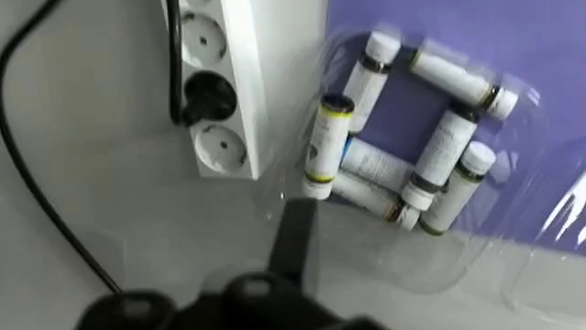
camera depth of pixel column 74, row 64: 55.5 cm
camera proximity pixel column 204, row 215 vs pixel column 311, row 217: pixel column 311, row 217
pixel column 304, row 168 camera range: 48.4 cm
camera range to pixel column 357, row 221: 54.4 cm
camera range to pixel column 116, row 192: 60.9 cm
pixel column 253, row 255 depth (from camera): 59.7 cm
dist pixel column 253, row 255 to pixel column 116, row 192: 13.1 cm
